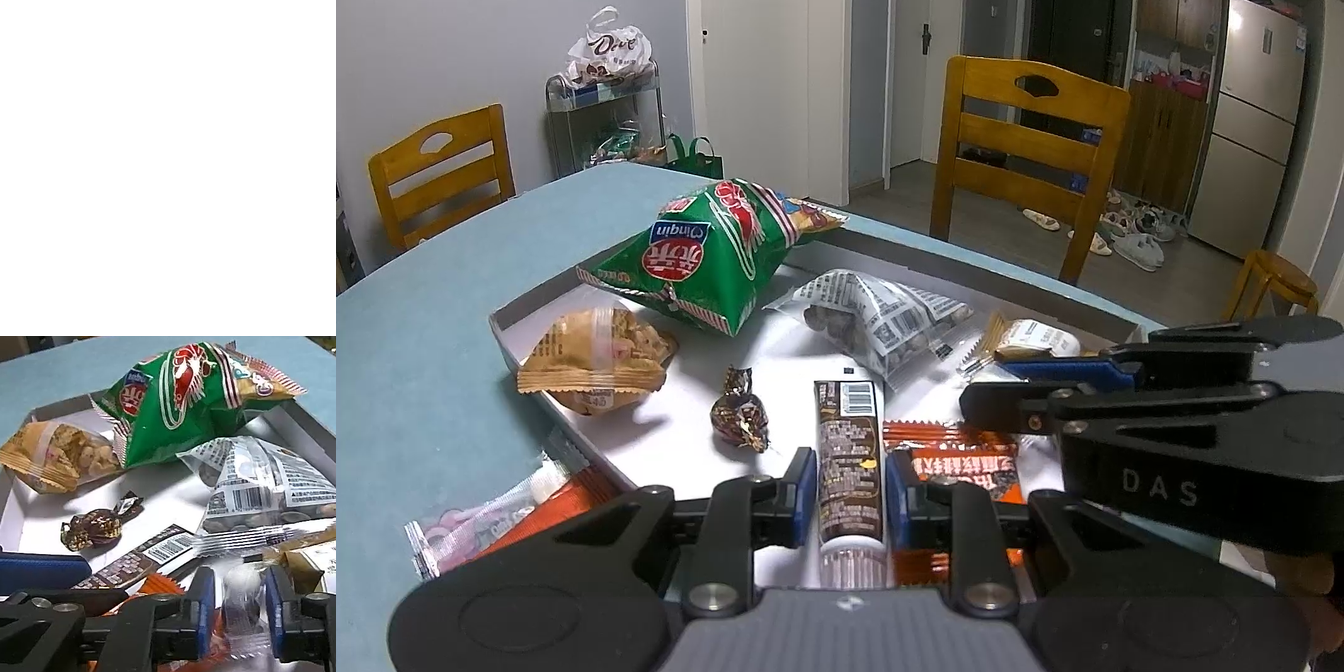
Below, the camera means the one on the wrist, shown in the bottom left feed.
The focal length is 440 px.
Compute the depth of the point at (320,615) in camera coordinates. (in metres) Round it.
About 0.09m.
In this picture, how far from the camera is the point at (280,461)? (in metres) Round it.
Close to 0.21m.
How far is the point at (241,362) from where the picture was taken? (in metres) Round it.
I'd estimate 0.27m.
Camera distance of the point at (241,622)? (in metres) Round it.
0.12m.
